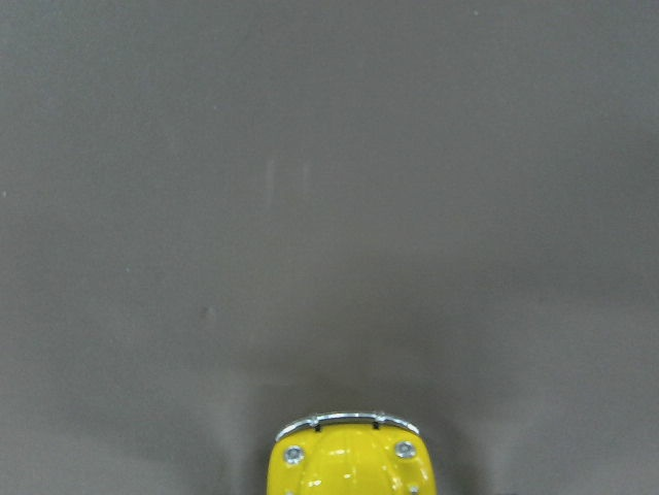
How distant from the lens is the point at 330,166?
16.4 cm

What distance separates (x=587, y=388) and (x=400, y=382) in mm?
63

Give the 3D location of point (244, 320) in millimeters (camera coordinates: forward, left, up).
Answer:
(159, 28, -24)

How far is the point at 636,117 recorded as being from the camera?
168mm

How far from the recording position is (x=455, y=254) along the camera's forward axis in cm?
16.3

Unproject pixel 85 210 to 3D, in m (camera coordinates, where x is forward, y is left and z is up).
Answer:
(0.160, 0.082, 0.013)

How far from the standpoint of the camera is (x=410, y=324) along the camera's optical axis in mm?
160

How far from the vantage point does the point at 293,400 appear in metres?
0.158

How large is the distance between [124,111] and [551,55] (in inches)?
5.91

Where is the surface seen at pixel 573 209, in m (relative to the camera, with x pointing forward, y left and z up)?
(0.165, -0.084, 0.014)

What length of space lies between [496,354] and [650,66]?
0.381ft

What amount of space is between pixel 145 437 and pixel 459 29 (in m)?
0.175

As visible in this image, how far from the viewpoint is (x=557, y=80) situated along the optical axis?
168 millimetres

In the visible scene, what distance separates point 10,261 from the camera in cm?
15.8

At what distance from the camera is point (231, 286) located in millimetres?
160

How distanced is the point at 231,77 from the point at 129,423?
0.120 m

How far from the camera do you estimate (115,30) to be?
0.165 m

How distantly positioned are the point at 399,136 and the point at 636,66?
0.089 metres
